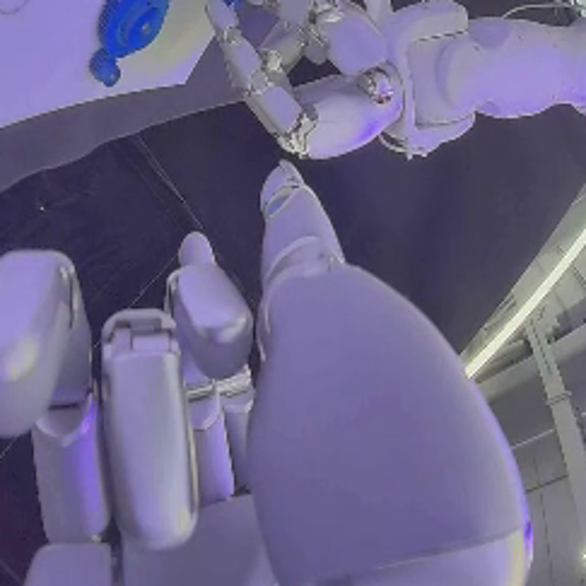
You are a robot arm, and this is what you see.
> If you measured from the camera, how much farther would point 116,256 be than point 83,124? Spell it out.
Forty-eight centimetres
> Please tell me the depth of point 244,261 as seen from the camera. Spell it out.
Eighty-eight centimetres
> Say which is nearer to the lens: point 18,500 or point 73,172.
Point 18,500
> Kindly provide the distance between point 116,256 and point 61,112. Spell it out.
Fifty-seven centimetres
